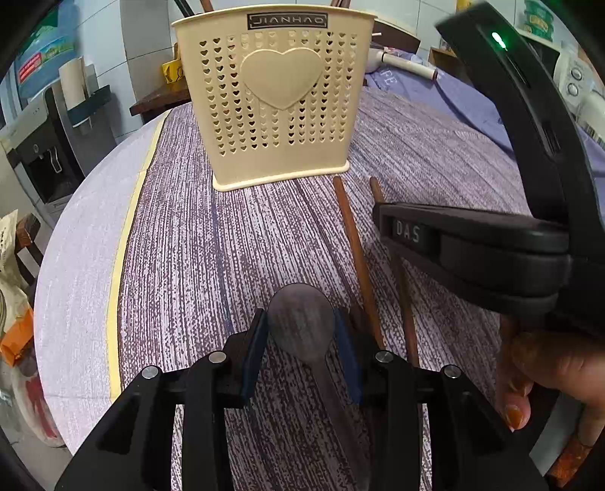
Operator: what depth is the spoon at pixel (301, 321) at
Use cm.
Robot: 12.6 cm
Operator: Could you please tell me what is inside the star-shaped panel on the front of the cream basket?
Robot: The panel is heart-shaped, and it's blank.
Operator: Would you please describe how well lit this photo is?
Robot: The scene is brightly and fairly evenly lit, so the table and the things on it are easy to see.
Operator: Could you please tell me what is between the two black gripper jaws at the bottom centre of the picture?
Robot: It is a spoon with a rounded bowl and a long handle.
